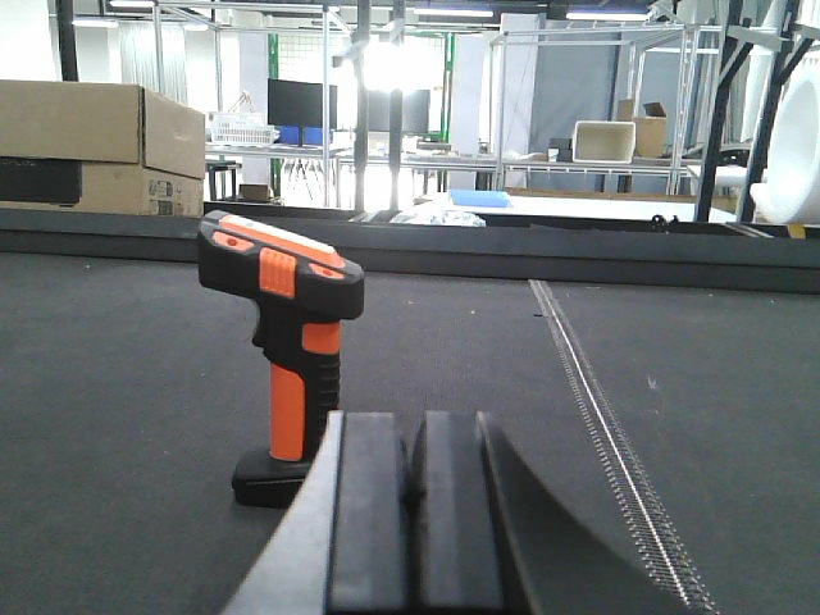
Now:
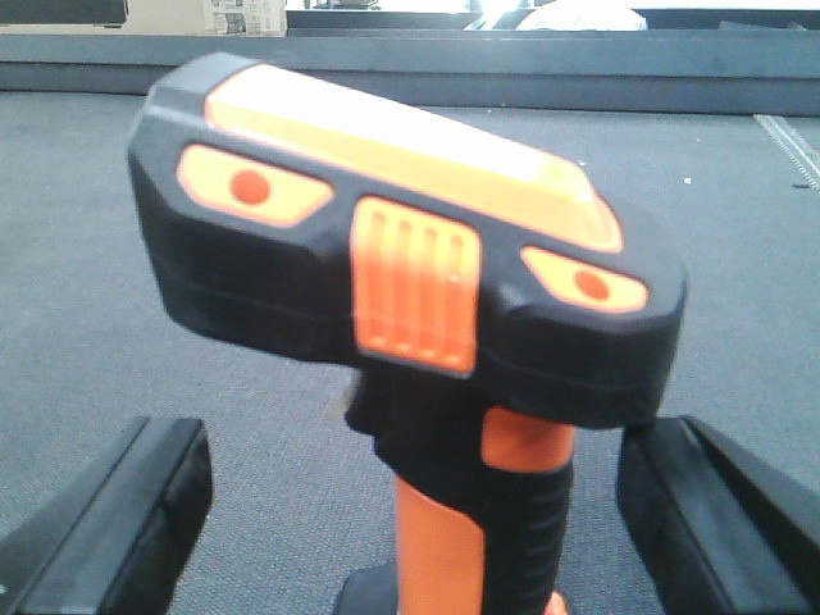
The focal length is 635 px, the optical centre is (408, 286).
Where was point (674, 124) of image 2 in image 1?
[476, 283]
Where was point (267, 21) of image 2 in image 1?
[188, 207]
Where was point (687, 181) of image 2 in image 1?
[472, 312]
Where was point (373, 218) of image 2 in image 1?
[265, 251]
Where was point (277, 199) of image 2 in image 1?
[239, 245]
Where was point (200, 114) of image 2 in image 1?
[217, 224]
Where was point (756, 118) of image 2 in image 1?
[529, 281]
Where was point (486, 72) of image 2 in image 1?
[351, 246]
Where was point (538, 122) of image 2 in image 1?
[386, 279]
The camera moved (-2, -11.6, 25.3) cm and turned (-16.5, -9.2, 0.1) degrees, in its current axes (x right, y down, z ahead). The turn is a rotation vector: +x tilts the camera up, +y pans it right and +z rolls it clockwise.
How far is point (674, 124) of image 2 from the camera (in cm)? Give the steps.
Same point in image 1: (476, 283)
Lens distortion: small
Without the rotation = (476, 283) rotated by (16.5, 9.2, -0.1) degrees = (588, 91)
Parallax in x = 588 - 674 = -86 px
Pixels from centre = 588 - 408 = 180 px
Depth = (focal length * move right - pixels from centre * move ahead) / parallax = (635 * (-2) - 180 * 25.3) / (-86) = (-1270 - 4554) / (-86) = -5824 / (-86) = 67.7 cm
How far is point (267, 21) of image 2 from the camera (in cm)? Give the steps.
Same point in image 1: (188, 207)
Lens distortion: small
Without the rotation = (188, 207) rotated by (16.5, 9.2, -0.1) degrees = (285, 17)
Parallax in x = 285 - 267 = 18 px
Pixels from centre = 285 - 408 = -123 px
Depth = (focal length * move right - pixels from centre * move ahead) / parallax = (635 * (-2) - (-123) * 25.3) / 18 = (-1270 - (-3111.9)) / 18 = 1841.9 / 18 = 102.3 cm
